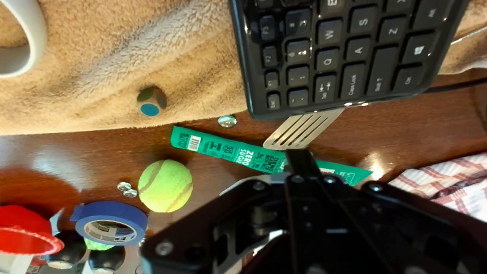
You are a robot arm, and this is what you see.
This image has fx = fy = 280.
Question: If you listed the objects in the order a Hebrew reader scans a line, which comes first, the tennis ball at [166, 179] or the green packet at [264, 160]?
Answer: the green packet

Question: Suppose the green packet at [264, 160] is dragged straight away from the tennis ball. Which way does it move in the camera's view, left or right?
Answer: right

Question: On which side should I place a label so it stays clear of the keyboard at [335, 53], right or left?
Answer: left

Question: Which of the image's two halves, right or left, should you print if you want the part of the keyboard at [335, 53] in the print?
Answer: right

